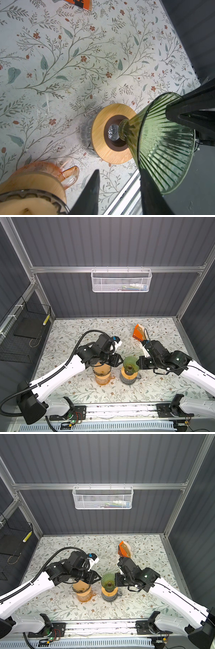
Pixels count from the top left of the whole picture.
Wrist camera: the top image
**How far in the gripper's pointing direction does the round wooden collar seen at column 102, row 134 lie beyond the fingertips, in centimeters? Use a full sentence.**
In the pointing direction, the distance still to close between the jaws and the round wooden collar seen at column 102, row 134 is 10.0 cm.

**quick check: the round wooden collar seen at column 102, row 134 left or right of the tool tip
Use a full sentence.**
Measured against the claw, the round wooden collar seen at column 102, row 134 lies left.

